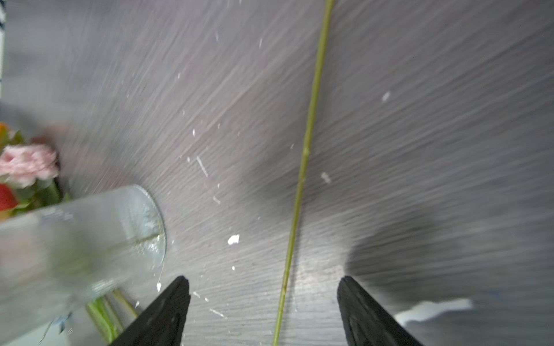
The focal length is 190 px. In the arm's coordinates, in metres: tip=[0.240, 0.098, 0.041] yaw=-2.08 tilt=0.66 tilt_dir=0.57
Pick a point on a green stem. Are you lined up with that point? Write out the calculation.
Green stem: pixel (320, 59)
Where the gripper would land if lowered straight down: (292, 255)
Offset right in the image ≈ 0.012 m
Offset up in the image ≈ 0.101 m
Image right, in the arm's axes = (cos(yaw), sin(yaw)) = (cos(-2.08), sin(-2.08)) = (-0.487, -0.873)
Image up, in the arm's axes = (-sin(yaw), cos(yaw)) = (0.873, -0.487)
Move = offset right × image right + offset up × image up = 0.012 × (-0.487, -0.873) + 0.101 × (0.873, -0.487) = (0.082, -0.060) m
Goal = tip + move = (0.240, 0.098) + (0.082, -0.060) = (0.322, 0.038) m
Length of the move = √(0.082² + (-0.060)²) = 0.102 m
Lined up (within 0.02 m)? 0.102 ≥ 0.02, so no
